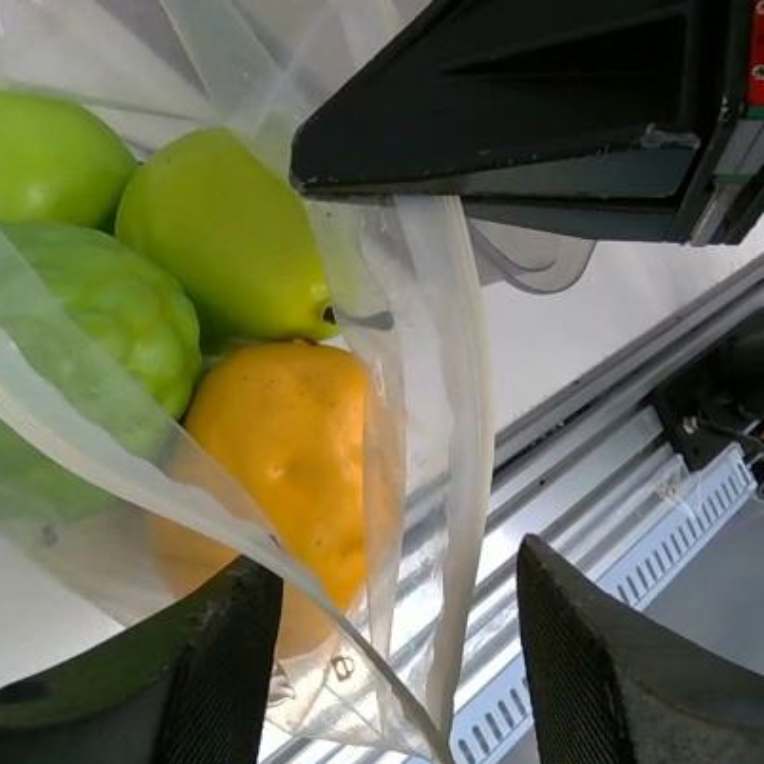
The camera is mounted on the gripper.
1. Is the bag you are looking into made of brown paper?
No, the bag is see-through plastic.
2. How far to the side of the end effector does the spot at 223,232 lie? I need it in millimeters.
Left: 45 millimetres.
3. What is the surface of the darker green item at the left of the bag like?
Its surface is bumpy and lumpy.
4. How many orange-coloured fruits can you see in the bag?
There is one orange-coloured fruit in the bag.
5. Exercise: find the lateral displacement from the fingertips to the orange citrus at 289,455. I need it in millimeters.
Left: 26 millimetres.
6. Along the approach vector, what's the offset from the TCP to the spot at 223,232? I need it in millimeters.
87 millimetres.
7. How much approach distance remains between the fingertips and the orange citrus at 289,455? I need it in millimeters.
33 millimetres.
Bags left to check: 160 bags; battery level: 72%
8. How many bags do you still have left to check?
I have 160 bags left to check.
